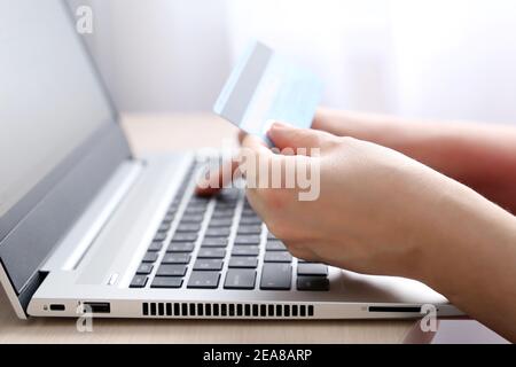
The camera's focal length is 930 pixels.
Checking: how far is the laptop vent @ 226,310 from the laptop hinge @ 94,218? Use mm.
151
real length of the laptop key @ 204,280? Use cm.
1.7
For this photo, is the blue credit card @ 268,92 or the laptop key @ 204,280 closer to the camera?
laptop key
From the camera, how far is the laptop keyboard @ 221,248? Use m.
0.561
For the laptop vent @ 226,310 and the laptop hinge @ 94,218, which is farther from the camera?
laptop hinge
